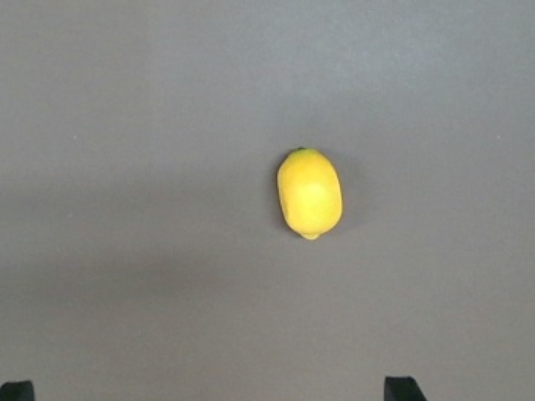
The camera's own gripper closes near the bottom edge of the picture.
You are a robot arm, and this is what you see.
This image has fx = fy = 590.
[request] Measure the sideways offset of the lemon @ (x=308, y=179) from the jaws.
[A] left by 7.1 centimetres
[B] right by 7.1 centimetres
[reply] [B]
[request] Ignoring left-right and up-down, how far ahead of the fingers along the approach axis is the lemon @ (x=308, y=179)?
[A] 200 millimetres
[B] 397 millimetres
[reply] [B]
